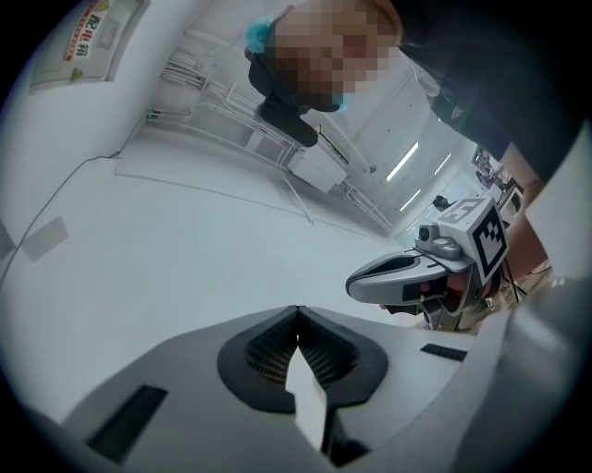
Q1. If I'm looking through this camera, how far away is the spot at <255, 244>?
A1. Maybe 78.2 centimetres.

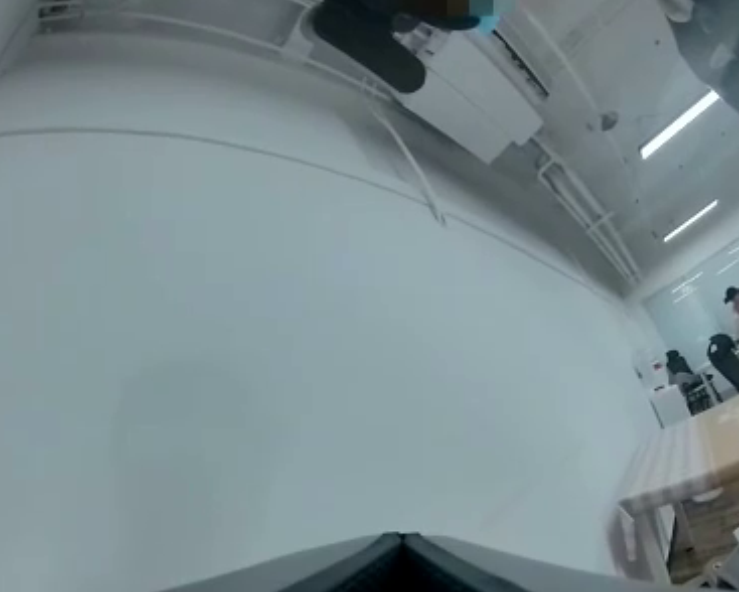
Q2. If I'm looking through this camera, how far away is the spot at <232, 180>?
A2. Maybe 81.5 centimetres.

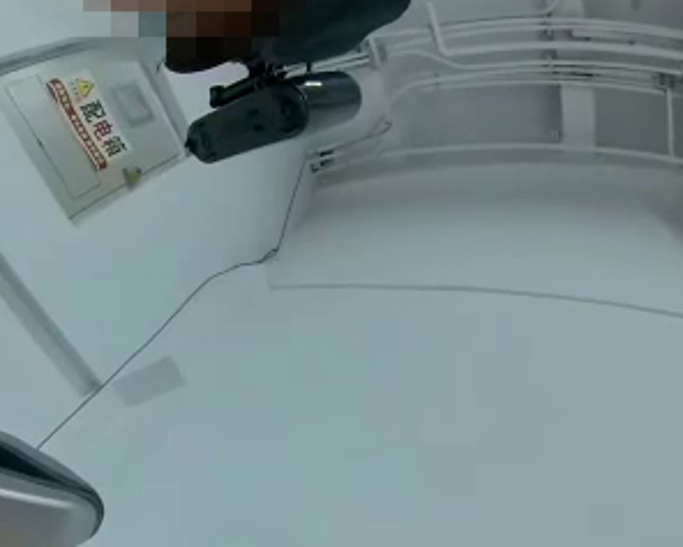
Q3. If I'm looking through this camera, how far away is the spot at <527, 432>?
A3. Maybe 59.5 centimetres.

